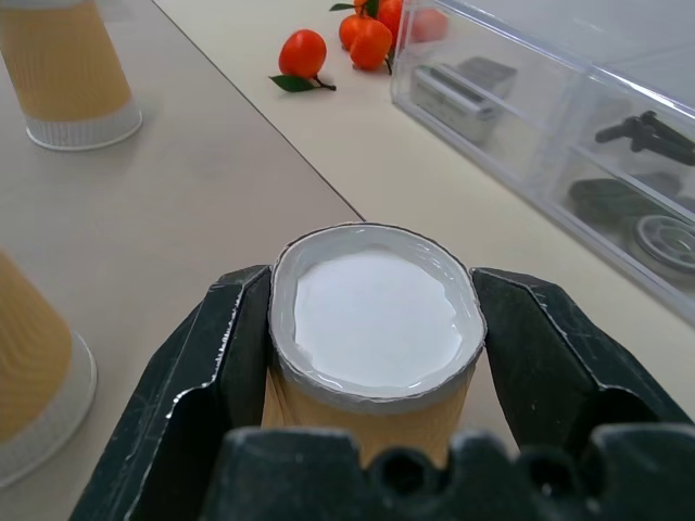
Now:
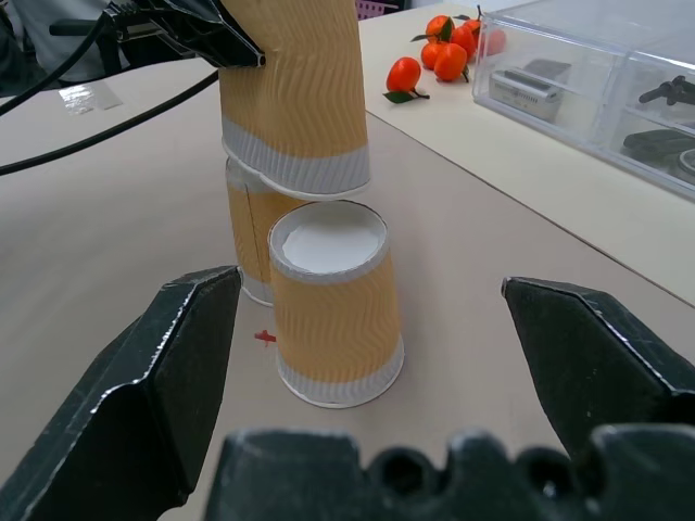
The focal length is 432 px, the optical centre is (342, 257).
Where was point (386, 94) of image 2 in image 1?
[274, 78]
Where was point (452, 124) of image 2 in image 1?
[355, 130]
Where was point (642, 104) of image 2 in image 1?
[598, 144]
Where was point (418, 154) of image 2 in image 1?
[296, 172]
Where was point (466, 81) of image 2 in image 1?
[389, 74]
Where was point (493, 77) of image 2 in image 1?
[416, 74]
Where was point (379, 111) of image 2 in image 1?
[264, 99]
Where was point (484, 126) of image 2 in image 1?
[397, 139]
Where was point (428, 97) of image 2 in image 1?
[334, 88]
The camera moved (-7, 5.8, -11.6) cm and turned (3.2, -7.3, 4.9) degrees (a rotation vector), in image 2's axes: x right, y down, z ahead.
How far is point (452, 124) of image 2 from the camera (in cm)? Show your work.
Match in image 1: (355, 130)
Lens distortion: small
Without the rotation = (355, 130) rotated by (-3.2, 7.3, -4.9) degrees = (400, 152)
Shift in x = 400 - 452 = -52 px
Pixels from centre = 400 - 342 = 58 px
Depth = (focal length * move right - pixels from centre * move ahead) / shift = (432 * (-7) - 58 * (-11.6)) / (-52) = (-3024 - (-672.8)) / (-52) = -2351.2 / (-52) = 45.2 cm
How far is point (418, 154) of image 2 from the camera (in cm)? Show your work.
Match in image 1: (296, 172)
Lens distortion: small
Without the rotation = (296, 172) rotated by (-3.2, 7.3, -4.9) degrees = (345, 199)
Shift in x = 345 - 418 = -73 px
Pixels from centre = 345 - 342 = 3 px
Depth = (focal length * move right - pixels from centre * move ahead) / shift = (432 * (-7) - 3 * (-11.6)) / (-73) = (-3024 - (-34.8)) / (-73) = -2989.2 / (-73) = 40.9 cm
